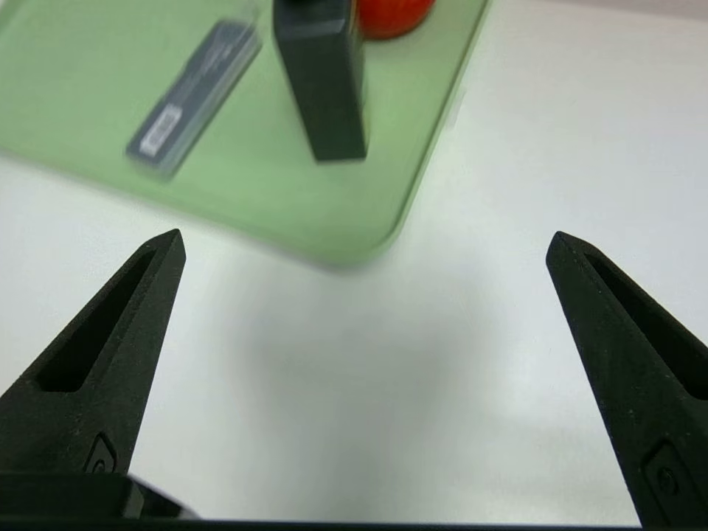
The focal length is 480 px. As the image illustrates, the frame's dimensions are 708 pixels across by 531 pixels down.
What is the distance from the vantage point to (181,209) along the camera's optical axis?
295 millimetres

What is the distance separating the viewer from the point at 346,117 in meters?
0.252

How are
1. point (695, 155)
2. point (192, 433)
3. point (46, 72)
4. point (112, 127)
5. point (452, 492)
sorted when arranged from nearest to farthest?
point (452, 492) < point (192, 433) < point (695, 155) < point (112, 127) < point (46, 72)

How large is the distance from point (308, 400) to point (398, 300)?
0.232 feet

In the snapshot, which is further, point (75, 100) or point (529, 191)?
point (75, 100)

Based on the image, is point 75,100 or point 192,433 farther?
point 75,100

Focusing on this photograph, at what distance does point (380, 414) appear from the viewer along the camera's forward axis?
24.0 cm

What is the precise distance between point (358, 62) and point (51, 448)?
0.222m

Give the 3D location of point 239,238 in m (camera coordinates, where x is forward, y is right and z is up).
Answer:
(0.283, -0.069, 0.016)

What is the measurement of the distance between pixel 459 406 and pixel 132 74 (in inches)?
12.44

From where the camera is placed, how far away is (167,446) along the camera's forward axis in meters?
0.245

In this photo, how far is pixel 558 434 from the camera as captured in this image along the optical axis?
0.748 ft

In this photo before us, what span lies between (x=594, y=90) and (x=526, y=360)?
0.553 ft

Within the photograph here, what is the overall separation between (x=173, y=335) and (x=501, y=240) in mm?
190

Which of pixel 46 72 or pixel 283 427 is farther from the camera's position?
pixel 46 72

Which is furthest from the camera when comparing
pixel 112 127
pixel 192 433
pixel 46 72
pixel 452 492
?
pixel 46 72

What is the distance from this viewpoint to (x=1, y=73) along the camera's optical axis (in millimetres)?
358

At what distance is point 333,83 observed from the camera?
22.8cm

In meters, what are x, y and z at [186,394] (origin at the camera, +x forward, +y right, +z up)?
(0.254, -0.091, -0.070)

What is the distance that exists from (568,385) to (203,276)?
0.666 feet

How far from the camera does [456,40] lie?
1.031 feet

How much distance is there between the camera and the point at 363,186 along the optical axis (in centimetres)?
28.5

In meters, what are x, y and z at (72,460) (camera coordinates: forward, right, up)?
(0.063, -0.039, -0.027)
